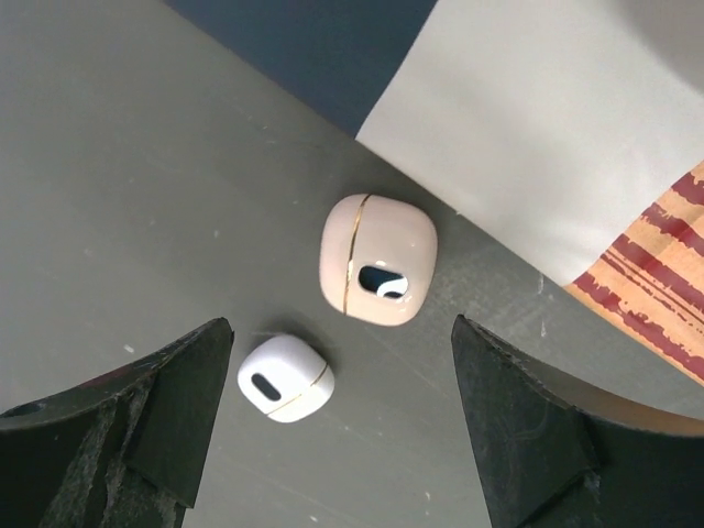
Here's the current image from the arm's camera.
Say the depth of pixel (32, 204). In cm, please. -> 25.5 centimeters
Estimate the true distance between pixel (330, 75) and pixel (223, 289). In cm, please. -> 12.9 centimeters
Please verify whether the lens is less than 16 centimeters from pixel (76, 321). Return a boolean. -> False
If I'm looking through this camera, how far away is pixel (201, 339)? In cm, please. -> 12.0 centimeters
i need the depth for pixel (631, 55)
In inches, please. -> 4.7 inches
